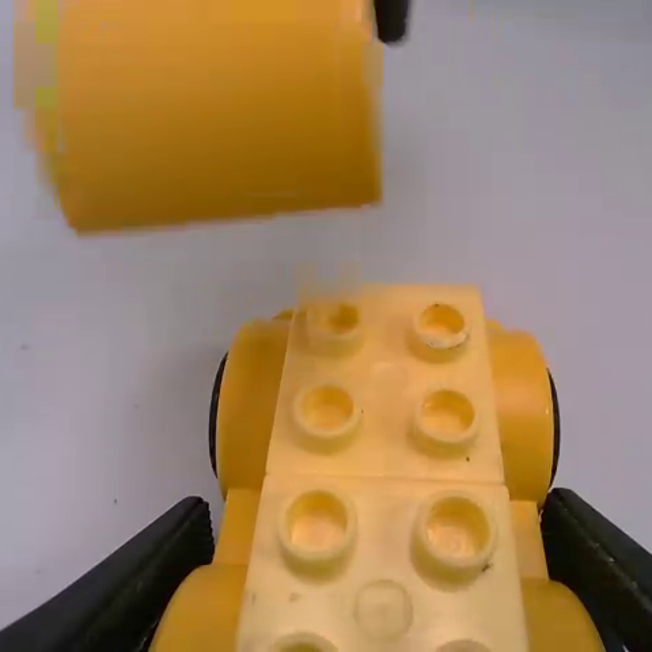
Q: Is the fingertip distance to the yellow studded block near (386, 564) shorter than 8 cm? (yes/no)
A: yes
